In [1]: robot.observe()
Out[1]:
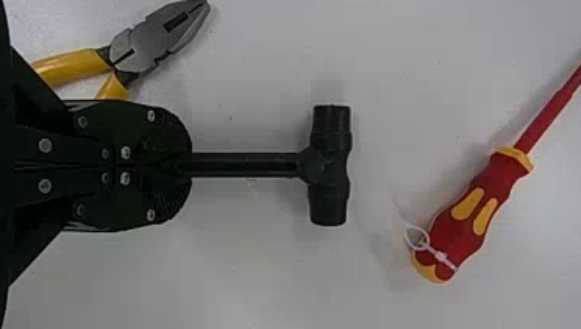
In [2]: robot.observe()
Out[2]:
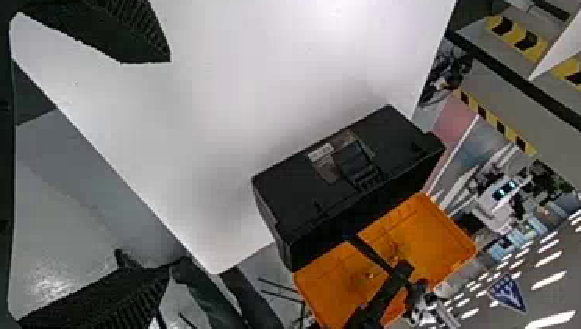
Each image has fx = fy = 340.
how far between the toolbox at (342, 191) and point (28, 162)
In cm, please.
118.3 cm.
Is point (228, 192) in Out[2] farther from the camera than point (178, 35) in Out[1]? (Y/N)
Y.
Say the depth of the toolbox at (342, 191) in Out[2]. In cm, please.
57.4 cm.
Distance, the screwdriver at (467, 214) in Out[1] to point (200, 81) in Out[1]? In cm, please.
18.0 cm.
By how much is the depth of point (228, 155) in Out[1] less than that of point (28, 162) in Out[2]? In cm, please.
101.7 cm.
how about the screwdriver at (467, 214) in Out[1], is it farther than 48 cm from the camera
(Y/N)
N.
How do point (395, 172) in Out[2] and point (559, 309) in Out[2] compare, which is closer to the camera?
Point (395, 172) in Out[2].
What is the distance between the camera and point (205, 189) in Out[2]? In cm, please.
56.1 cm.
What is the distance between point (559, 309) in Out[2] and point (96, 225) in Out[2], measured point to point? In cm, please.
744.6 cm.
